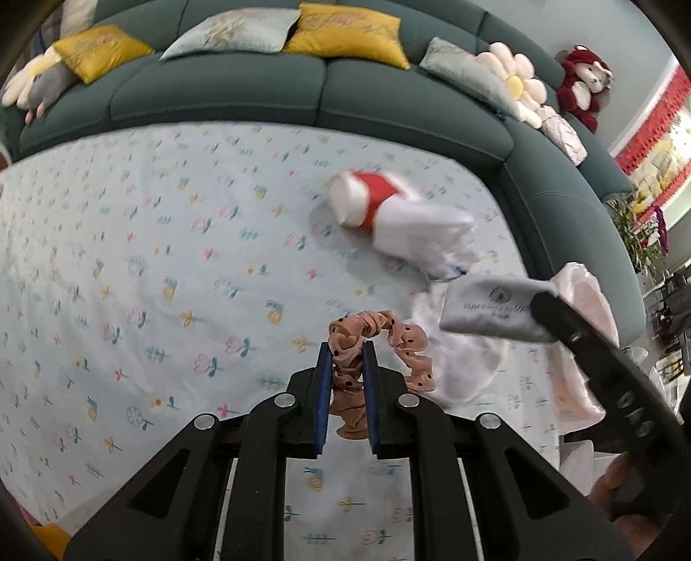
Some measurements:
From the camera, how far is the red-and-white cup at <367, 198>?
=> I'd say 0.236m.
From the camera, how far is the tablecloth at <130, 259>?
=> I'd say 0.194m.
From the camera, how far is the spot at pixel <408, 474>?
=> I'd say 0.170m.
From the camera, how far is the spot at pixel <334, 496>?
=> I'd say 0.151m.
